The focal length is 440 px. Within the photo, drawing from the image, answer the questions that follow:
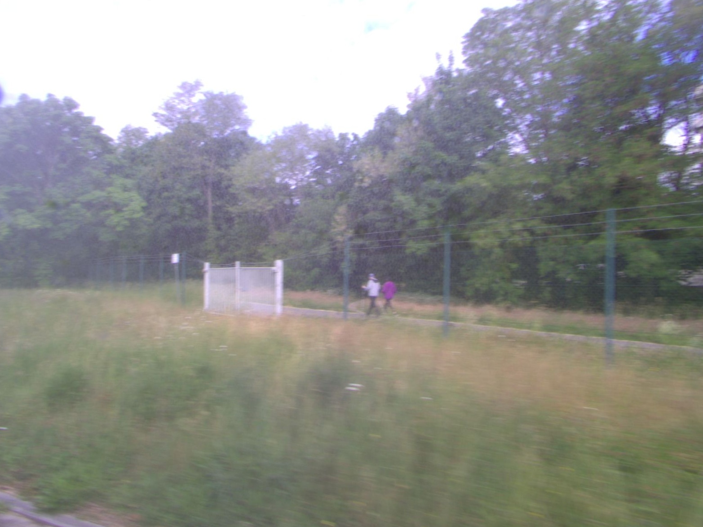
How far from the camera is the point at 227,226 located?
4370 centimetres

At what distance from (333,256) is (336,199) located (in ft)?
13.0

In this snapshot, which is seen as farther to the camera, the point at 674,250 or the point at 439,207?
the point at 439,207

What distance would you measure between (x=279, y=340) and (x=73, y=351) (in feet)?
8.67

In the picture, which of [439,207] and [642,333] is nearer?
[642,333]

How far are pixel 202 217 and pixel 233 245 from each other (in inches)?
244

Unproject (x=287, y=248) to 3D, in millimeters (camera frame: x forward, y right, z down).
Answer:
(32025, -4686, -1031)

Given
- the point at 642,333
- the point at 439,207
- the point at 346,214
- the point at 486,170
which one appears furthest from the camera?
the point at 346,214

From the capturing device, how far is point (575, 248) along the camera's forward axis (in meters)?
16.5

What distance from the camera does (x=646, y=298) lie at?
18.2 m

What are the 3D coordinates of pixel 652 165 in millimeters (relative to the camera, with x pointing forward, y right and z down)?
(13668, 8865, -2773)

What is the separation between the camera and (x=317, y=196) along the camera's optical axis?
32.0 metres

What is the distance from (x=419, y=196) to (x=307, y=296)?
306 inches

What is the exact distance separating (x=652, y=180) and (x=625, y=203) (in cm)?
289

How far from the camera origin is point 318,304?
71.8 feet

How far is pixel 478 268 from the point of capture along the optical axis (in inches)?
824

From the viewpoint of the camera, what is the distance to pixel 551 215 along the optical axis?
17.6 metres

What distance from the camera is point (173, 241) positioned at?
2230 inches

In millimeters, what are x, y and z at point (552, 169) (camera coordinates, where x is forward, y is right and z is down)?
(19112, 8383, -3766)

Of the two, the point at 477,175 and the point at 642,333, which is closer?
the point at 642,333

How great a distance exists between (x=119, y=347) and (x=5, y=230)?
2568 cm

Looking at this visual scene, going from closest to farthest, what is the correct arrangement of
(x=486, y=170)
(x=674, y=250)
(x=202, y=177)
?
(x=674, y=250)
(x=486, y=170)
(x=202, y=177)

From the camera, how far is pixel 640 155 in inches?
561
